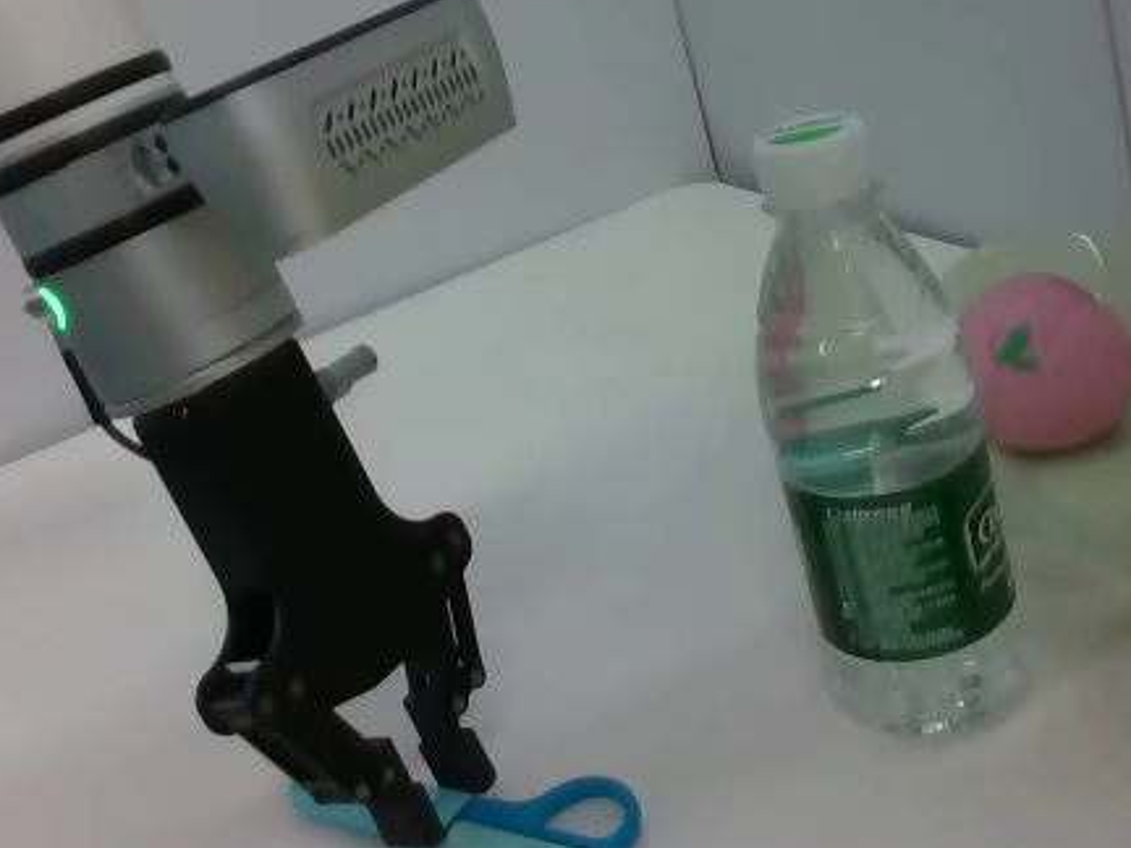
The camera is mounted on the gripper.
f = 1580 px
The bottle is roughly 6 centimetres across.
Based on the photo, the length of the bottle is estimated at 18 centimetres.
Seen from the camera, the bottle lies at a depth of 42 centimetres.
